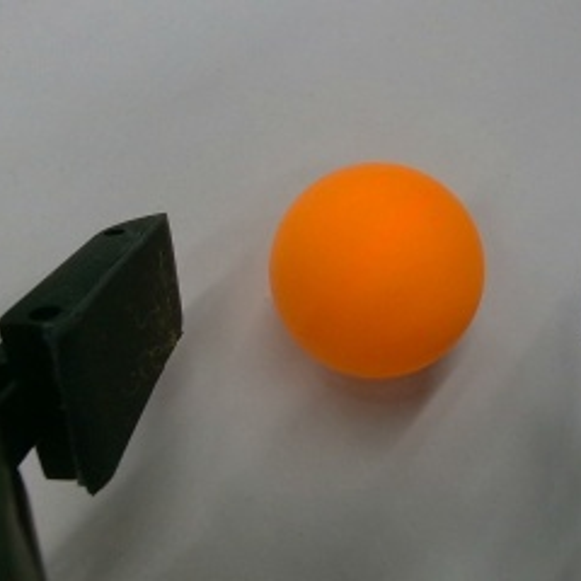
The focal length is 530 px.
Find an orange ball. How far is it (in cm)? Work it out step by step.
Pixel: (378, 245)
Opposite edges: (377, 163), (377, 376)
Size in pixels = 376 − 163 = 213 px
Physical size ≈ 3.7 cm
Distance = focal length × physical size / size in pixels = 530 × 3.7 / 213 = 9.2 cm
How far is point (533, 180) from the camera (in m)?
0.138
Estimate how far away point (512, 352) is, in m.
0.118
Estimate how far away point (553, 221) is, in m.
0.134
